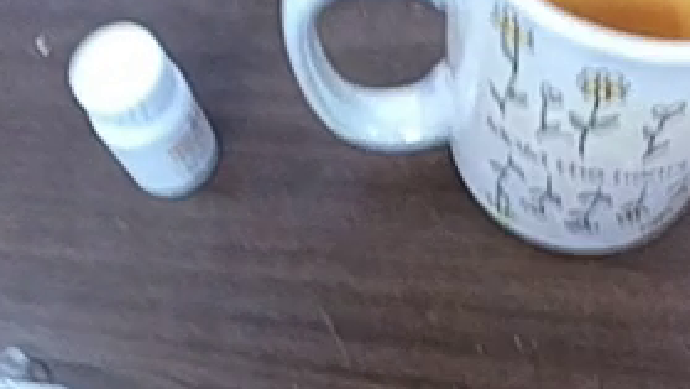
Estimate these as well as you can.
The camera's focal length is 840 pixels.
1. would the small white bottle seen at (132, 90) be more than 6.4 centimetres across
Nope
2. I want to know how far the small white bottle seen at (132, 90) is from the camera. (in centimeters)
23.4
